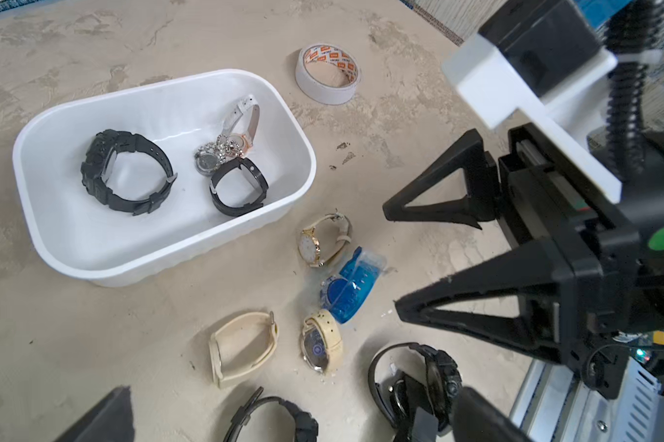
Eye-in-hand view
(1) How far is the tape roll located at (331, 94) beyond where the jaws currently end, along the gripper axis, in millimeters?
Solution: approximately 395 millimeters
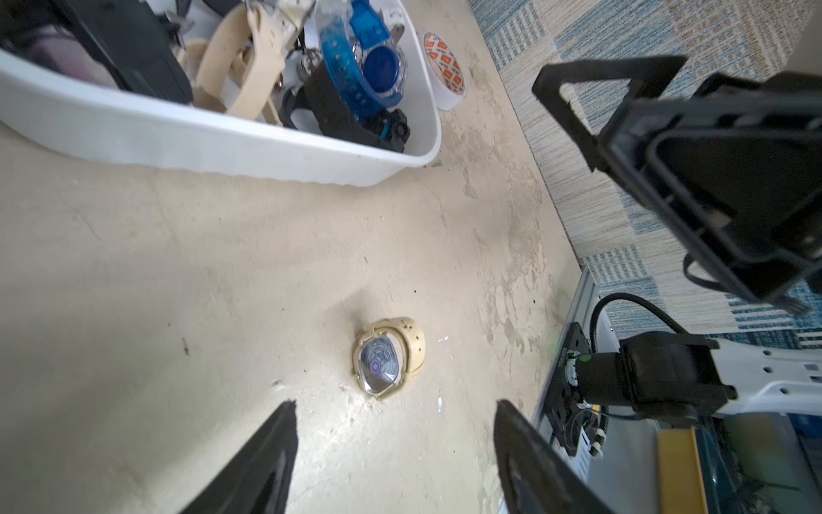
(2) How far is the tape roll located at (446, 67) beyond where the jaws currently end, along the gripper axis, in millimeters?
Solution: approximately 394 millimeters
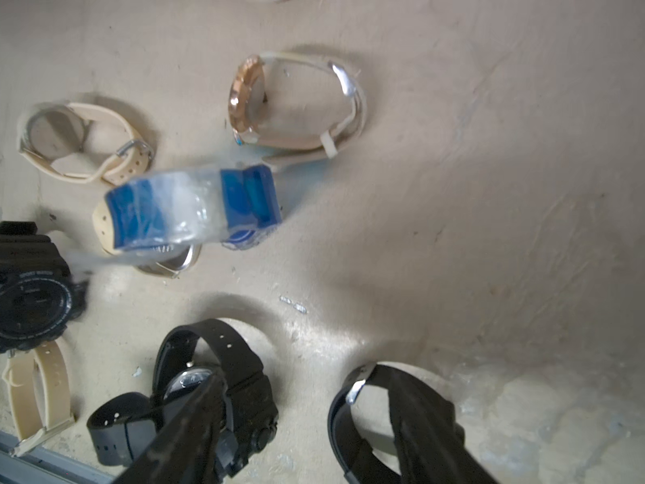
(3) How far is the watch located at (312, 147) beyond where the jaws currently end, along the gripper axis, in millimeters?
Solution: approximately 75 millimeters
